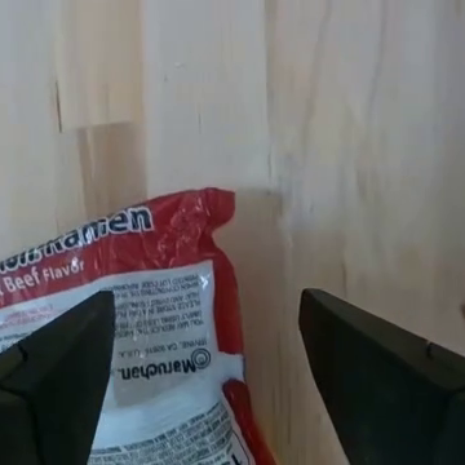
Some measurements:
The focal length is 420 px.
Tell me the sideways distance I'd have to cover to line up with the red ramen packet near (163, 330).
Left: 1.3 cm.

